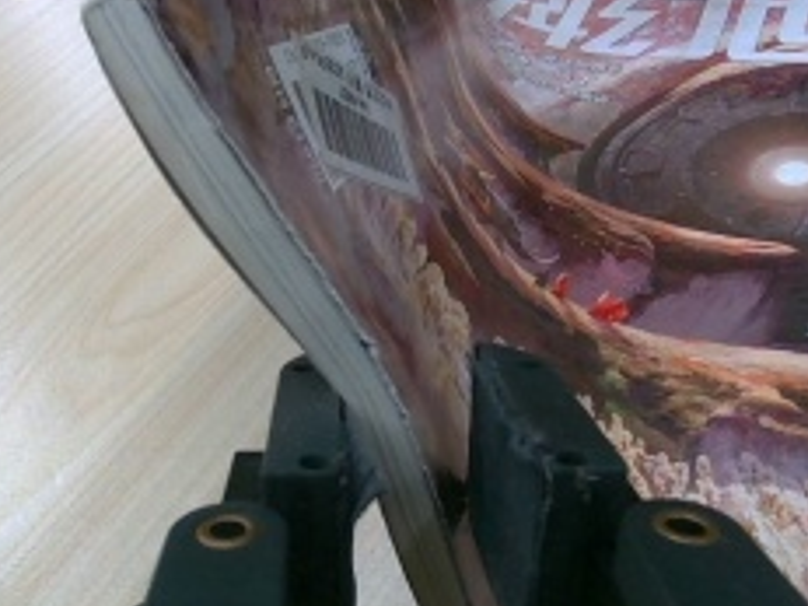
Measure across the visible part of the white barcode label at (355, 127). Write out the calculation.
Real size ≈ 2.9 cm
Opposite edges: (310, 37), (385, 187)
Apparent size = sqrt((385 - 310)^2 + (187 - 37)^2) = 168 px
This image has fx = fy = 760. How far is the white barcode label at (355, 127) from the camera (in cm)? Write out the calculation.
Depth = focal length * real size / apparent size = 760 * 2.9 / 168 = 13.1 cm
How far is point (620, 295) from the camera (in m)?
0.179
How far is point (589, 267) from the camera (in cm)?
18.6
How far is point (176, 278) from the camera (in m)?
0.238
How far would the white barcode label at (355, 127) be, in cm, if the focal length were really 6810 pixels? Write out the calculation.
Depth = focal length * real size / apparent size = 6810 * 2.9 / 168 = 117.6 cm
